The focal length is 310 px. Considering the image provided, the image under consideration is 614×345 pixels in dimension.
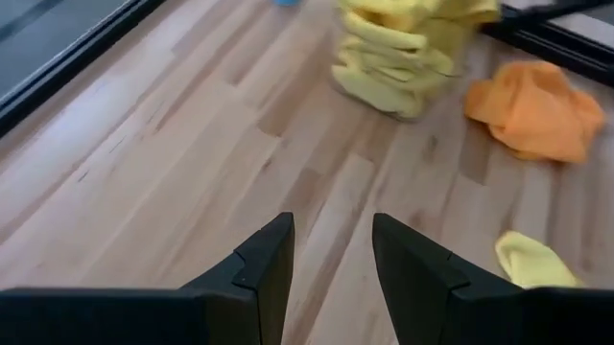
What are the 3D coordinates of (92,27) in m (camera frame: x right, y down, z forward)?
(-0.300, -0.205, 0.426)

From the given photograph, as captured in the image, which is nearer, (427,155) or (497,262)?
(497,262)

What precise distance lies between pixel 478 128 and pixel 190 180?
40.3cm

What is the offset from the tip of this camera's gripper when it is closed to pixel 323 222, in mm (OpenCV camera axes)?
(7, 36, 251)

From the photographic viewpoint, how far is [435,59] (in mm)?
366

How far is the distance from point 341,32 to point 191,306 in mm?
535

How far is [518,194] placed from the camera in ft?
1.348

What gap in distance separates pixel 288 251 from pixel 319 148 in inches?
12.64

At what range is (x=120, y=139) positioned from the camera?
0.373 m

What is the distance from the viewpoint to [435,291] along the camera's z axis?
66 mm

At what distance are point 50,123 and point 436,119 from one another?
19.77 inches

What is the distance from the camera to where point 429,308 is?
69 mm

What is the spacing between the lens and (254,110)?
41.5cm

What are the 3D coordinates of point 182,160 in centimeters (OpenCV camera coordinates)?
(-15.1, -1.7, 37.1)

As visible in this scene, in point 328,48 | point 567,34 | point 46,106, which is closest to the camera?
point 46,106

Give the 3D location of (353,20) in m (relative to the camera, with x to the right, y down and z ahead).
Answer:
(0.051, -0.177, 0.355)

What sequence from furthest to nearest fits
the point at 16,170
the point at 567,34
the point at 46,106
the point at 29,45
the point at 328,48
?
the point at 29,45 > the point at 567,34 > the point at 328,48 > the point at 46,106 > the point at 16,170

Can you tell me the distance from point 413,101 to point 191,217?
0.309m

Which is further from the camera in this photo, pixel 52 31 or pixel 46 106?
pixel 52 31

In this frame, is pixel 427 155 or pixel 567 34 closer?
pixel 427 155

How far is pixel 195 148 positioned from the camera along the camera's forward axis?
0.380 meters

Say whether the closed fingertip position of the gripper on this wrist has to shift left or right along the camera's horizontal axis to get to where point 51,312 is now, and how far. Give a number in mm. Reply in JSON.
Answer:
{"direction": "left", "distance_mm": 39}

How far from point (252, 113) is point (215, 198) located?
128 mm

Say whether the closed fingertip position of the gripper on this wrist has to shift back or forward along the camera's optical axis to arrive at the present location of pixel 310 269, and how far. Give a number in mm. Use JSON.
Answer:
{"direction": "forward", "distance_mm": 226}

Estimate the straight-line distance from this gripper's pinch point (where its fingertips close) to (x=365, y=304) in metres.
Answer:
0.251

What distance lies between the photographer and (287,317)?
1.023ft

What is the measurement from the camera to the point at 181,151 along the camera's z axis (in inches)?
14.79
